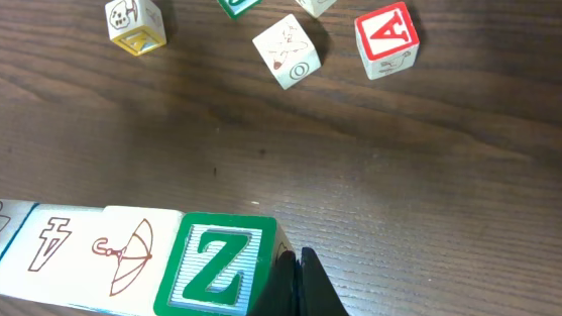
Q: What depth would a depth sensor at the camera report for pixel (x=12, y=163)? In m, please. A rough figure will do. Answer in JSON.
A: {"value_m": 0.29}
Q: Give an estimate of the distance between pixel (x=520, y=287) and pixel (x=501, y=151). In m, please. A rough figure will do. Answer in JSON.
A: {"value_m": 0.08}
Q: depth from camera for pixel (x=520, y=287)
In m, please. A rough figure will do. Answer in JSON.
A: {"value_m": 0.17}
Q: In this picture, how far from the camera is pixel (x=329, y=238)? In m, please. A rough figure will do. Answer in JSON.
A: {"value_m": 0.21}
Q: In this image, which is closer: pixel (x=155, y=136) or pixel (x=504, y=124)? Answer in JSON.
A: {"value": "pixel (x=504, y=124)"}
